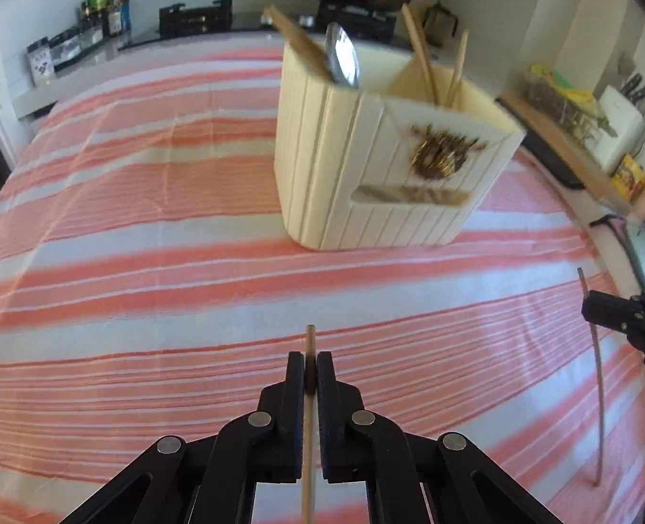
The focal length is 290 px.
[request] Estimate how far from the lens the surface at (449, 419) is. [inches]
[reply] That's 6.4 inches.
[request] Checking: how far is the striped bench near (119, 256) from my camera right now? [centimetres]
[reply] I'd estimate 18.7 centimetres.
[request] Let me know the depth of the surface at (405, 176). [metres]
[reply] It's roughly 0.186 metres from the lens.
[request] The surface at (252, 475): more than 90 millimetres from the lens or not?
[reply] No
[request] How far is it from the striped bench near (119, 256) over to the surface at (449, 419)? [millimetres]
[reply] The distance is about 268 millimetres.
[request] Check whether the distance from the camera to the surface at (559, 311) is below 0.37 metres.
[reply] Yes
